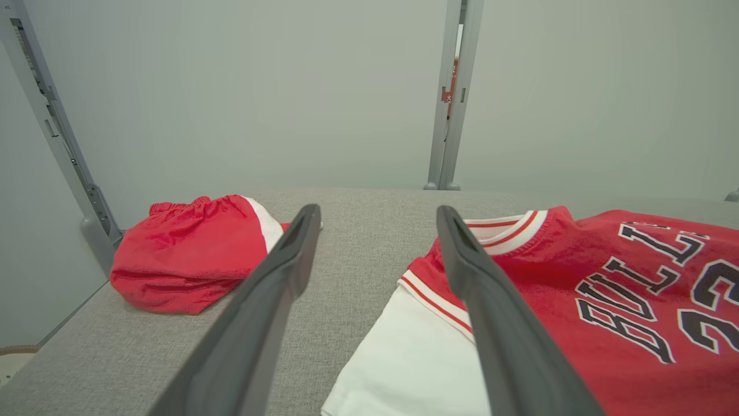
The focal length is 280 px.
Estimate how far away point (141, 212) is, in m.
0.826
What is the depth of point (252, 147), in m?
0.749
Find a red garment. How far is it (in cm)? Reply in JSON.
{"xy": [188, 253], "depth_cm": 27.2}
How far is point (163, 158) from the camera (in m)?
0.754
